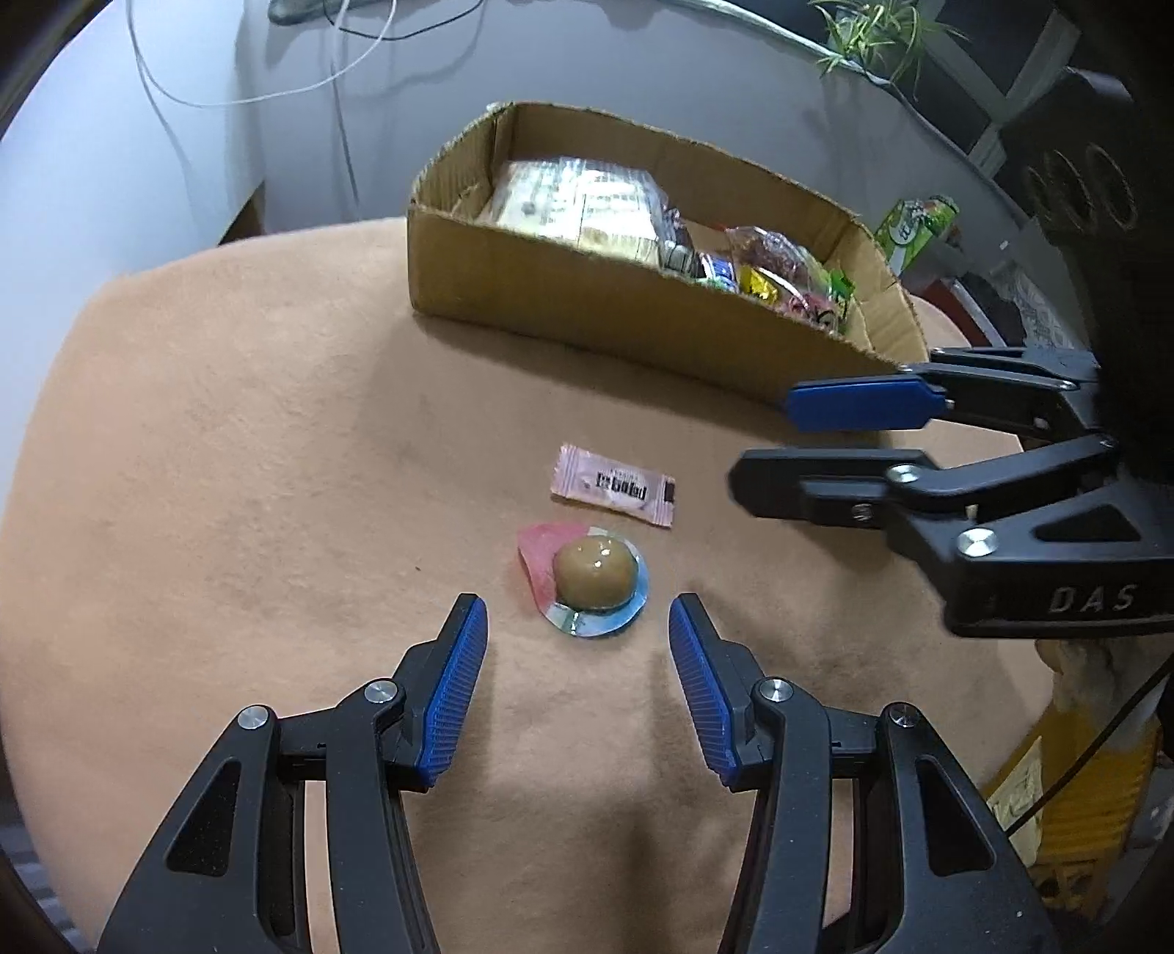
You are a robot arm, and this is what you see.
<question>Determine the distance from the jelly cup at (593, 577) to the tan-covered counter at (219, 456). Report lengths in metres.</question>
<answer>0.160 m.</answer>
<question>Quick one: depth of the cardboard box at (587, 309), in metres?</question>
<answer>0.173 m.</answer>
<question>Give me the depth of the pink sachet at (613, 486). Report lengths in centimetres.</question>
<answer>17.4 cm.</answer>
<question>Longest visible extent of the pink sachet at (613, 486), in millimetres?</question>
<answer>50 mm.</answer>
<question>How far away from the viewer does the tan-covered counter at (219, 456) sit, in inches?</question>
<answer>5.7 in.</answer>
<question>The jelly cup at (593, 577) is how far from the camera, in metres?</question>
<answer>0.145 m.</answer>
